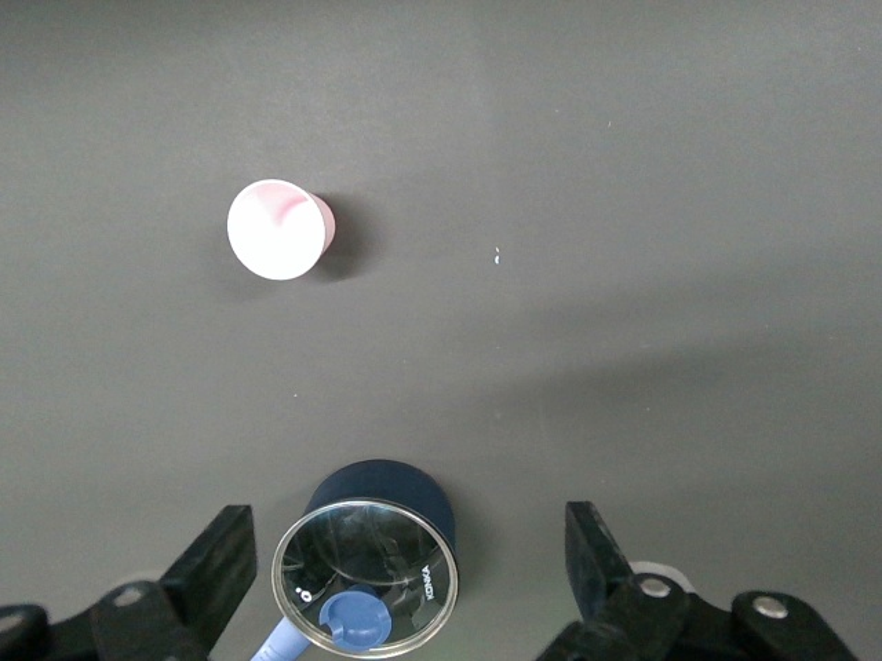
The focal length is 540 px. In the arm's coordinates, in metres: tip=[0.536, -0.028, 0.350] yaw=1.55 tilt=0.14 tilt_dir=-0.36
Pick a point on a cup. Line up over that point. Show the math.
Cup: pixel (280, 226)
Where the gripper would land: (451, 321)
Gap right in the image ≈ -0.153 m
Gap up in the image ≈ 0.090 m
Image right, in the arm's axes = (cos(yaw), sin(yaw)) = (cos(1.55), sin(1.55)) = (0.021, 1.000)
Image up, in the arm's axes = (-sin(yaw), cos(yaw)) = (-1.000, 0.021)
Move = gap right × image right + gap up × image up = -0.153 × (0.021, 1.000) + 0.090 × (-1.000, 0.021) = (-0.093, -0.151) m
Target = tip + move = (0.536, -0.028) + (-0.093, -0.151) = (0.443, -0.179) m
Distance to move = √((-0.093)² + (-0.151)²) = 0.177 m
Lined up before the move (within 0.02 m)? 0.177 ≥ 0.02, so no
